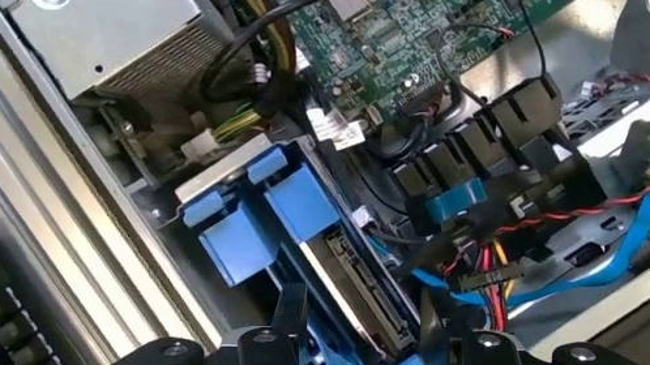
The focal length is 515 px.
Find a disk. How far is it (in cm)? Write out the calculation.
Pixel: (358, 291)
Edges: (323, 232), (402, 351)
Apparent span = √((402 - 323)² + (351 - 232)²) = 143 px
Real span ≈ 6.3 cm
Depth = focal length · real span / apparent span = 515 · 6.3 / 143 = 22.7 cm
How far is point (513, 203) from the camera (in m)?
0.271
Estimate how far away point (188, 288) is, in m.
0.204
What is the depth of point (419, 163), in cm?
27.7
